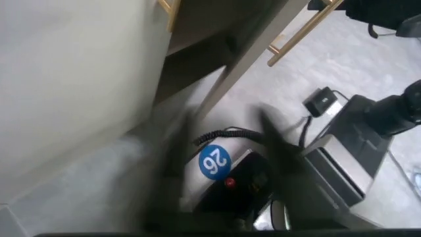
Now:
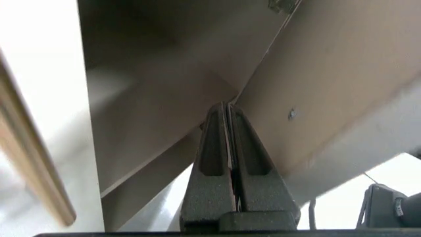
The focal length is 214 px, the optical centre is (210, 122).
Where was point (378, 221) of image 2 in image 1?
[359, 117]
